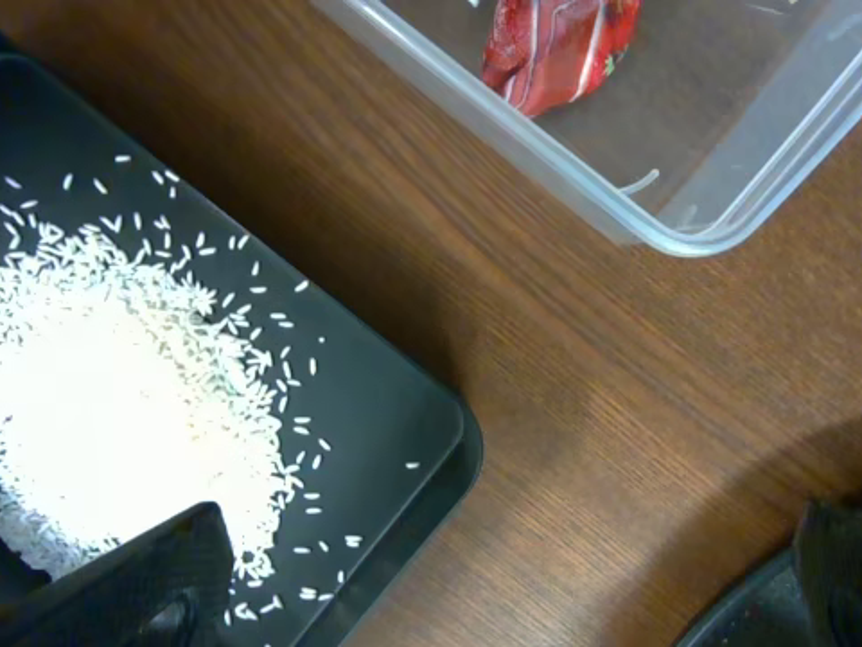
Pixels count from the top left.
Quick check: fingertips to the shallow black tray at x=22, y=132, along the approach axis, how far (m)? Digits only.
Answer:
0.174
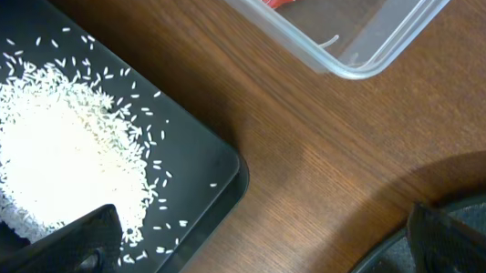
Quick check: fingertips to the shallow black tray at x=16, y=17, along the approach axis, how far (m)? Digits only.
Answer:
0.174
